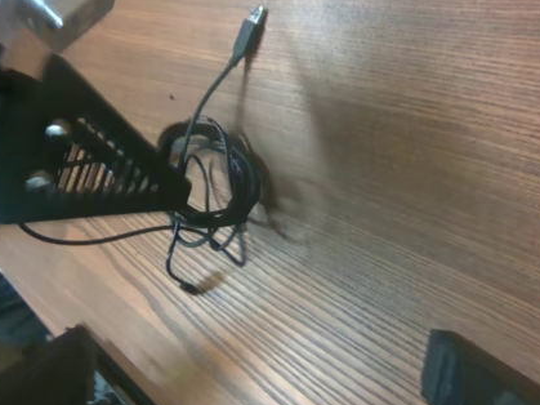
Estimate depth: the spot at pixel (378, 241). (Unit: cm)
27.4 cm
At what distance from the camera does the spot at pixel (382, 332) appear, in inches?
10.9 in
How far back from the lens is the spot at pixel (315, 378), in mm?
312 mm
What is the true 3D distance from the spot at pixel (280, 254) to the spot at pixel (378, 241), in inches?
3.2 in
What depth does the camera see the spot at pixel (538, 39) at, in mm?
212 mm
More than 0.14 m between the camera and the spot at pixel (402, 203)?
yes
